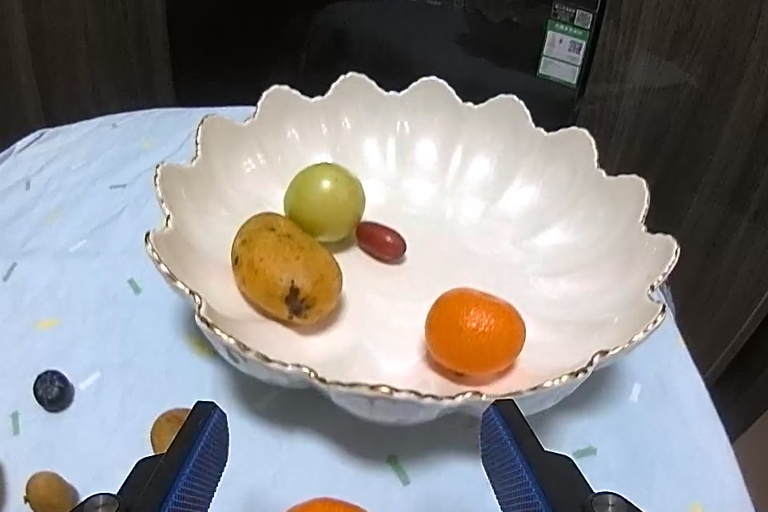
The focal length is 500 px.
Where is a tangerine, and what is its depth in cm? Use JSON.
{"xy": [473, 331], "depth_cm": 21.2}
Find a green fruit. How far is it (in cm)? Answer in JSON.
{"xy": [324, 200], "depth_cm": 27.5}
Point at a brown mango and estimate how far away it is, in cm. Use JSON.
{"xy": [285, 279], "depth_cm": 23.2}
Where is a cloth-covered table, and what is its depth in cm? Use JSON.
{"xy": [42, 272], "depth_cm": 27.8}
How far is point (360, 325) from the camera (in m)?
0.257
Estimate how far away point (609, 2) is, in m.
0.376
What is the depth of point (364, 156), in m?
0.351
